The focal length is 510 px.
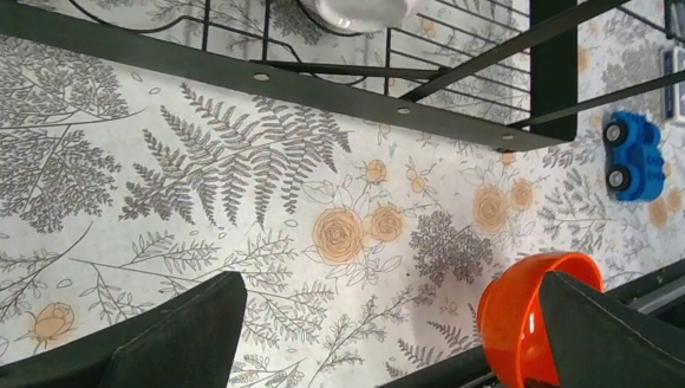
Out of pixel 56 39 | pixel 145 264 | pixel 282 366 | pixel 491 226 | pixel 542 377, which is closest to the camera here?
pixel 56 39

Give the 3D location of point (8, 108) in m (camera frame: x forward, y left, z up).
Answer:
(0.288, 0.173, 0.044)

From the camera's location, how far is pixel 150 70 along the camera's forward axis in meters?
0.299

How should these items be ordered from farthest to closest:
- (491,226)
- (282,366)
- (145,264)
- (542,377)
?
(491,226)
(542,377)
(282,366)
(145,264)

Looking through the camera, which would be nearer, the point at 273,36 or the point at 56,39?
the point at 56,39

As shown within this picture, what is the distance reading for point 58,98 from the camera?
0.978 feet

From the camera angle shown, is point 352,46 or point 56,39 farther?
point 352,46

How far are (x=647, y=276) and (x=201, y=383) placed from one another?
0.554 meters

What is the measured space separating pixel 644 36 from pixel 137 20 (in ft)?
1.782

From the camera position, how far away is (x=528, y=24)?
475 mm

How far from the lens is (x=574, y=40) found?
0.401 m

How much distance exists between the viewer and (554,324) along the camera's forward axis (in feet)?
0.429

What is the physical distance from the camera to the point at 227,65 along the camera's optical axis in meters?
0.278

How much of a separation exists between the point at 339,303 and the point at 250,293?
64mm

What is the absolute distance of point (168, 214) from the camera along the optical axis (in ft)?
1.037

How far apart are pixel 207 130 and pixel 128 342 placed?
251 mm

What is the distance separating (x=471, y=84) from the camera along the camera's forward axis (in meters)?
0.435

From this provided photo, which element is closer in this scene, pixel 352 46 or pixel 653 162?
pixel 352 46

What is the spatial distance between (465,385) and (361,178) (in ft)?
0.630

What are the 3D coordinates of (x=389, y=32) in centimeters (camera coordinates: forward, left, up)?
(37.7, -3.5, 11.9)

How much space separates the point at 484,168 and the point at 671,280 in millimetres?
311

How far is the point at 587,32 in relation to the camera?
1.693 feet

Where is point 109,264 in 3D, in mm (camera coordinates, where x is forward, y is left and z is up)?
(300, 130, -40)
